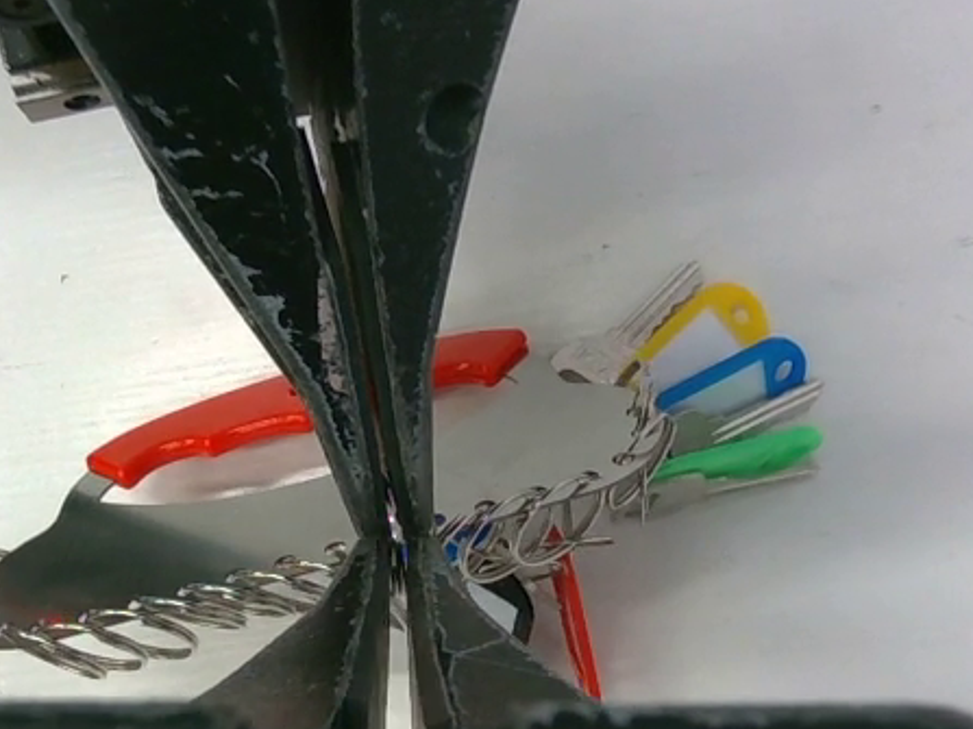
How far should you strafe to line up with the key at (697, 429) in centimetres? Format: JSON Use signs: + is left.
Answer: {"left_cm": -7.6}
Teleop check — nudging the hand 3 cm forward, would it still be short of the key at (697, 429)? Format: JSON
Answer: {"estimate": true}
